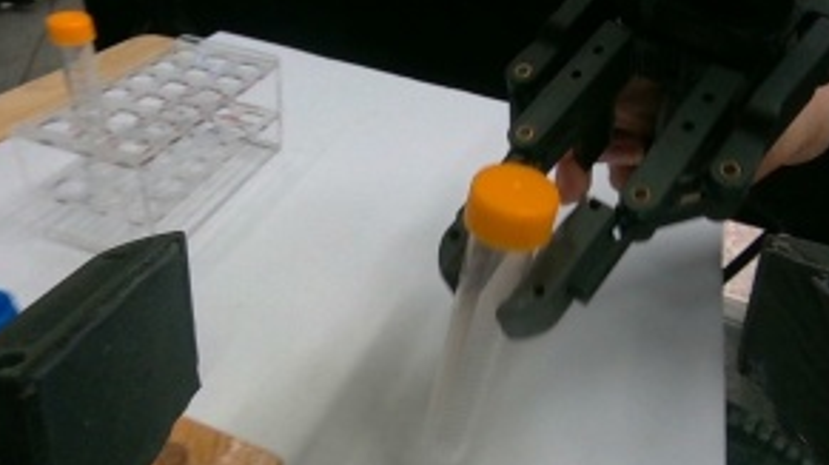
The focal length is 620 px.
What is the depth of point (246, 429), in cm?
27.9
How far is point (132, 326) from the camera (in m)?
0.082
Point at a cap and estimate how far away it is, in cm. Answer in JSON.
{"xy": [514, 203], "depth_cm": 13.9}
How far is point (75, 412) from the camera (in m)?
0.070
